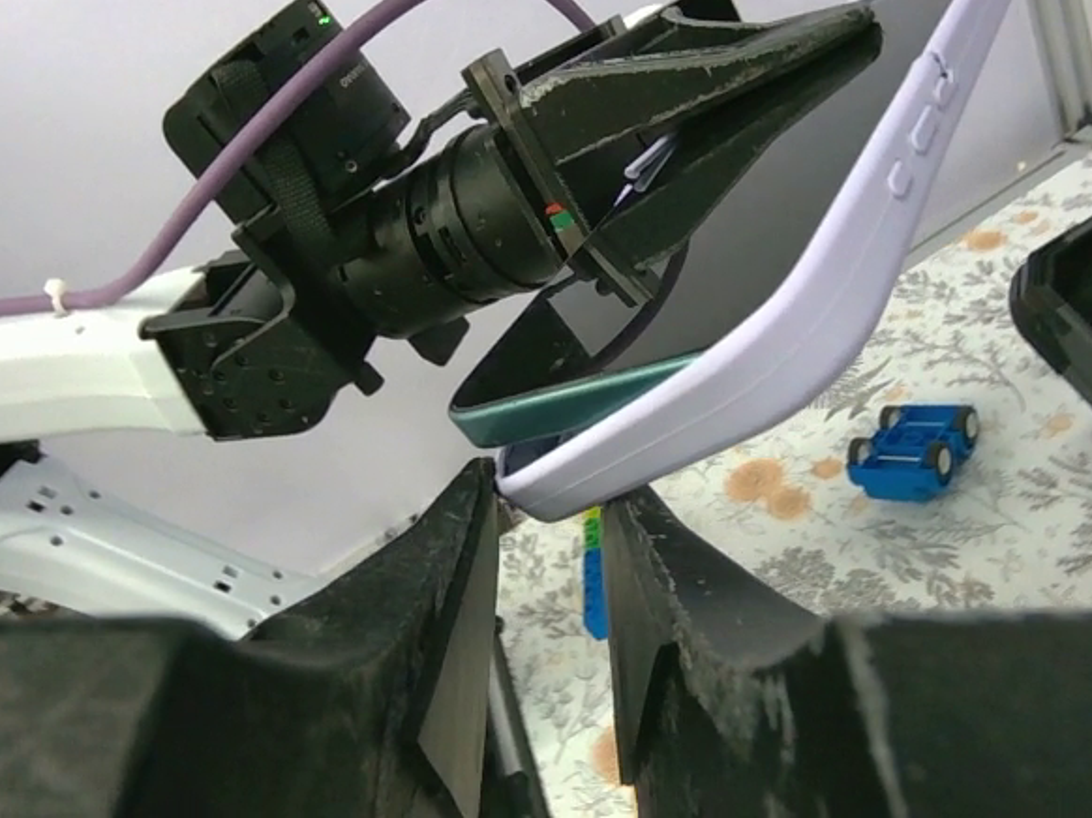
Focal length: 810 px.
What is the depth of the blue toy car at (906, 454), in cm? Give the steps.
Actual size ~ 7.7 cm
Endpoints: (849, 454), (970, 454)
Size in the image = 970 - 849 = 121 px
Depth = focal length * actual size / size in the image = 810 * 7.7 / 121 = 51.5 cm
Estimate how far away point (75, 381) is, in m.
0.332
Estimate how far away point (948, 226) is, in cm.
77.7
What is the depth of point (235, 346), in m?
0.301
